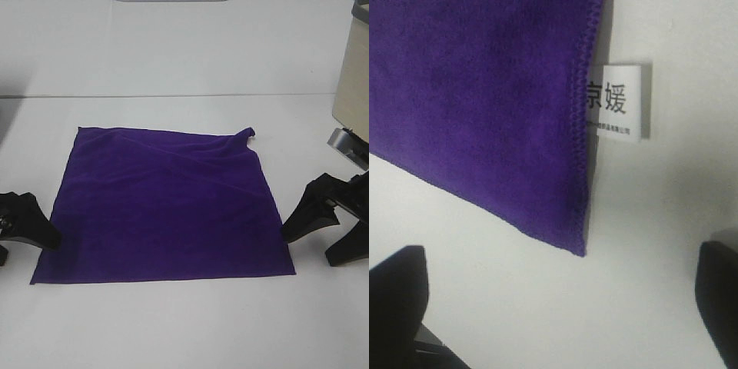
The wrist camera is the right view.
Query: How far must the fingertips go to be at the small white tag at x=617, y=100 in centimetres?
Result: 5.6 centimeters
